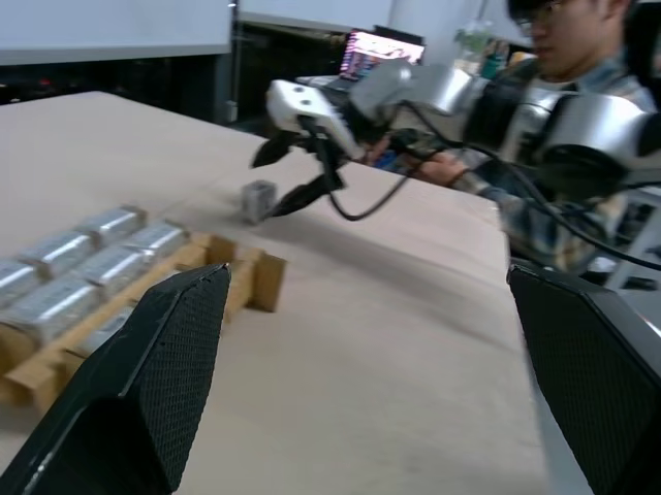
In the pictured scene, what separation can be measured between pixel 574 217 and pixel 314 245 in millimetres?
571

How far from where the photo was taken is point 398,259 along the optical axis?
0.457m

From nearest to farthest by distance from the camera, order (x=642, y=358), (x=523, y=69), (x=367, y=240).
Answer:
(x=642, y=358)
(x=367, y=240)
(x=523, y=69)

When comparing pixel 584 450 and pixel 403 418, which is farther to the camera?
pixel 403 418

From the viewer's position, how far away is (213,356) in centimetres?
9.2

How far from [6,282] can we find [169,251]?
0.104 meters

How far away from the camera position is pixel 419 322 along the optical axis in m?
0.369

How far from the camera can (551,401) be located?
0.276 ft

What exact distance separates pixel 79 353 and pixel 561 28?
962mm

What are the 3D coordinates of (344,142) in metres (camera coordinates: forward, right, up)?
(0.392, 0.013, 0.104)

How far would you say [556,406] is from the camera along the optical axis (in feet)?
0.270

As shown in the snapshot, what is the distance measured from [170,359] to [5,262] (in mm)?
270

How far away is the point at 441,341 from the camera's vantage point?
1.157ft

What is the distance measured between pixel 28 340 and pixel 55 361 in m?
0.028

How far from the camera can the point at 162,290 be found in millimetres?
77

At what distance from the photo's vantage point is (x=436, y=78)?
0.364m

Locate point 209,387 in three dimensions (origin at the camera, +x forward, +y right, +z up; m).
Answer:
(0.089, -0.027, -0.030)

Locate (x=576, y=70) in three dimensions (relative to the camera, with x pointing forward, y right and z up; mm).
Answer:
(825, 505, 372)

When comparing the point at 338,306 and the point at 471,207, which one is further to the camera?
the point at 471,207

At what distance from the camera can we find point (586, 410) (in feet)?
0.237

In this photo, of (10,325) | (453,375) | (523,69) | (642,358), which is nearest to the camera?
(642,358)

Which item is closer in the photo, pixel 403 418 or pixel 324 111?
pixel 403 418

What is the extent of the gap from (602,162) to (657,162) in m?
0.034
